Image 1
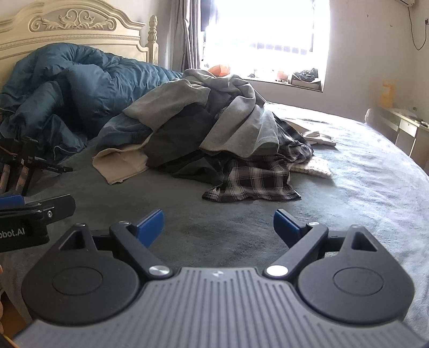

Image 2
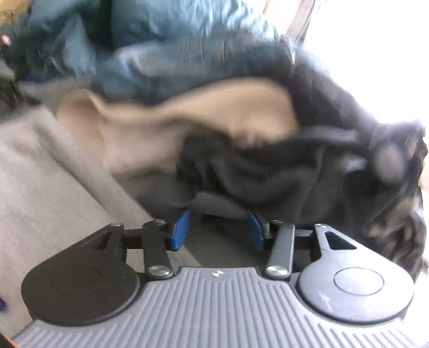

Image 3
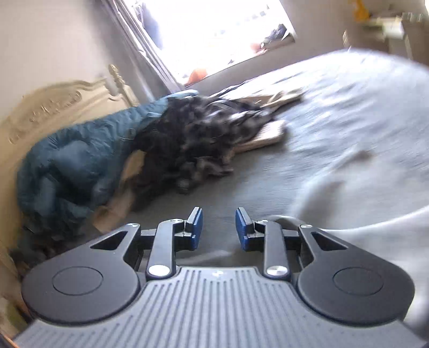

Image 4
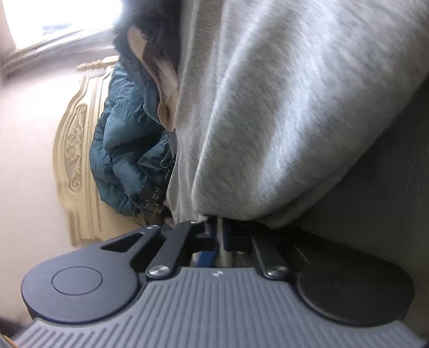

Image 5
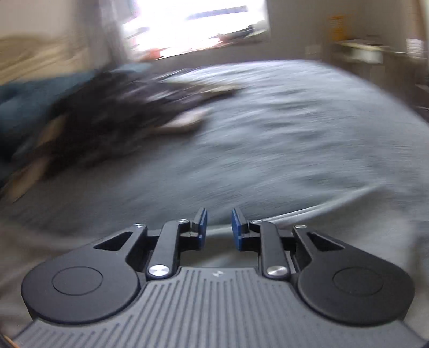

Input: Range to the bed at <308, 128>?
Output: Looks like 380 mm.
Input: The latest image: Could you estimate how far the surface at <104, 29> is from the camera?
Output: It's about 1526 mm away.
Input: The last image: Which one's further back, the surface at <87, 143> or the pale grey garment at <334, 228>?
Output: The surface at <87, 143> is the farther one.
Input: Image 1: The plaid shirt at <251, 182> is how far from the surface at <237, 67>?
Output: About 2397 mm.
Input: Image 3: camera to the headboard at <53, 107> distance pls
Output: Roughly 1104 mm.
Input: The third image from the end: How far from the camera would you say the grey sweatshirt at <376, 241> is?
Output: It's about 172 mm away.
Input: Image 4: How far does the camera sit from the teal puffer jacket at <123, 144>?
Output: Maybe 834 mm.
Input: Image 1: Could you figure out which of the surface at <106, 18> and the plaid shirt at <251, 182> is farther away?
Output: Looks like the surface at <106, 18>.
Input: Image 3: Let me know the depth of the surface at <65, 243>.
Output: Roughly 598 mm from the viewpoint.
